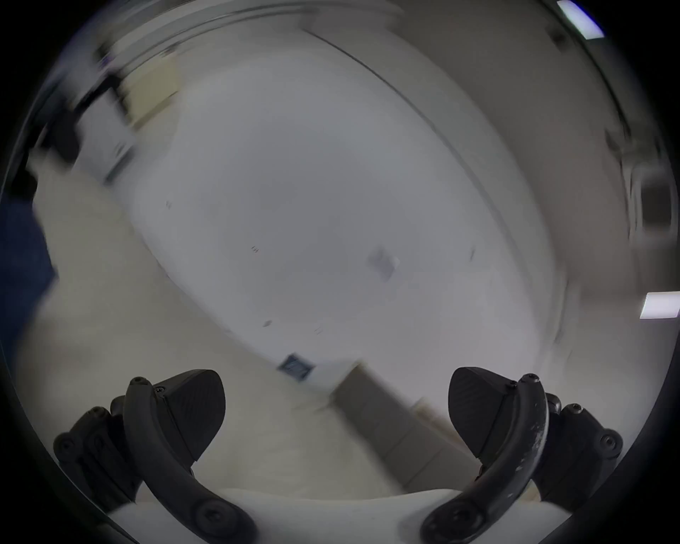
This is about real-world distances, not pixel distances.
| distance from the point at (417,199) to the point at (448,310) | 96.2 centimeters |
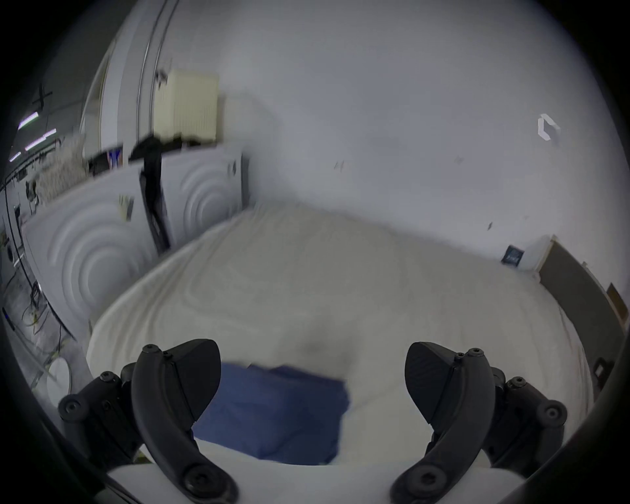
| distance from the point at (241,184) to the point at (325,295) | 99.2 centimeters |
